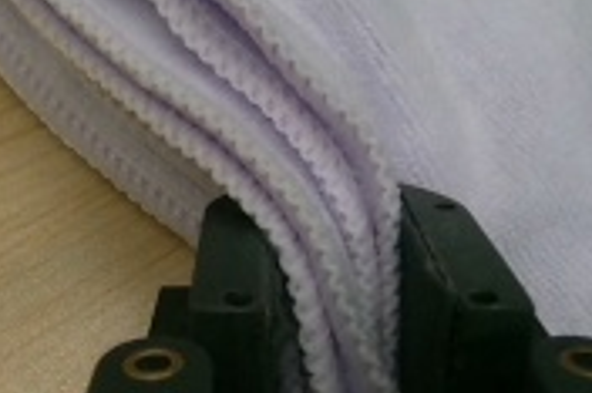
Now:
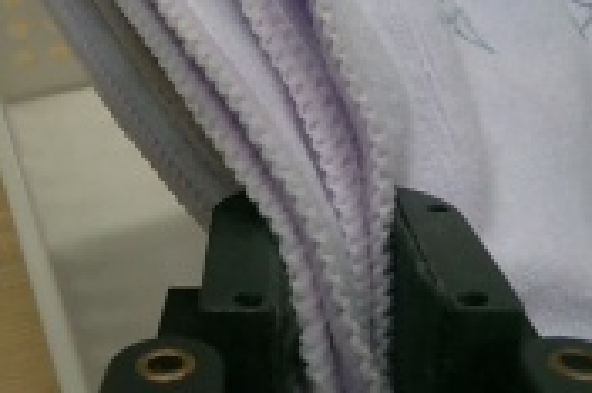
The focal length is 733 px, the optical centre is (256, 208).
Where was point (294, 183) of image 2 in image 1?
moved
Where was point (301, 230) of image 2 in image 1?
moved
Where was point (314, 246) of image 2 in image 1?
moved
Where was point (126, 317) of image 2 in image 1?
out of view
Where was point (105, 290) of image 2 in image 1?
out of view
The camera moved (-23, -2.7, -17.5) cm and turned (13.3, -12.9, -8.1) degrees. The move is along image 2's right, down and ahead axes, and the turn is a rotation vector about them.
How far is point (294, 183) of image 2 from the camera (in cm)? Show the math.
Same point in image 1: it moved, so can't triangulate
Estimated depth ≈ 9.1 cm
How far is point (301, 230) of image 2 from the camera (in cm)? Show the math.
Same point in image 1: it moved, so can't triangulate
Estimated depth ≈ 9.1 cm
